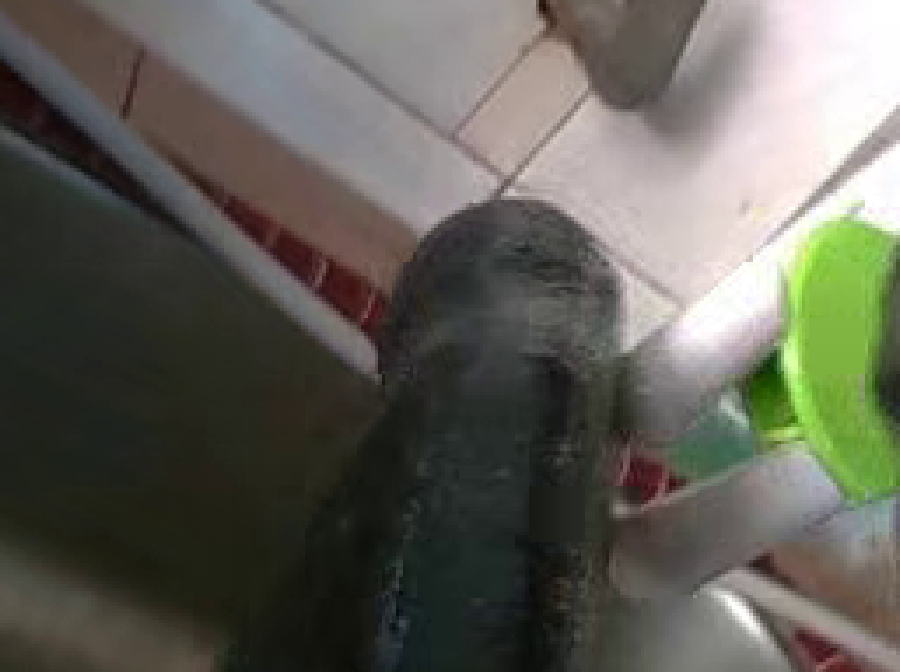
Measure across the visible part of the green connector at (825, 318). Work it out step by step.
True span: about 2.1 cm
Edge pixels: (824, 222), (828, 474)
Apparent span = sqrt((828 - 824)^2 + (474 - 222)^2) = 252 px
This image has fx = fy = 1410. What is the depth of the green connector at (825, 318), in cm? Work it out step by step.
Depth = focal length * true span / apparent span = 1410 * 2.1 / 252 = 11.8 cm
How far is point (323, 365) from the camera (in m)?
0.437
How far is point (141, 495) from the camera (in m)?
0.442
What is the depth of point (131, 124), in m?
0.425
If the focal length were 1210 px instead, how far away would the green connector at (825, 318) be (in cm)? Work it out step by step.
Depth = focal length * true span / apparent span = 1210 * 2.1 / 252 = 10.1 cm
